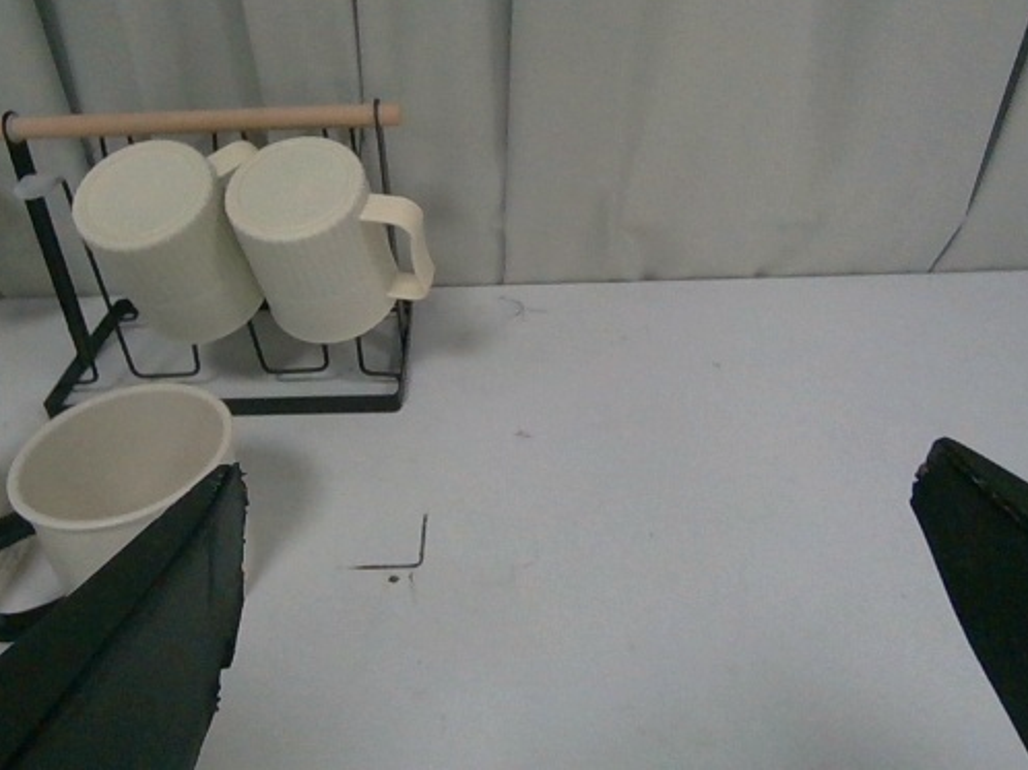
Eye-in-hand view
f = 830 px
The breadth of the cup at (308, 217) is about 91 millimetres.
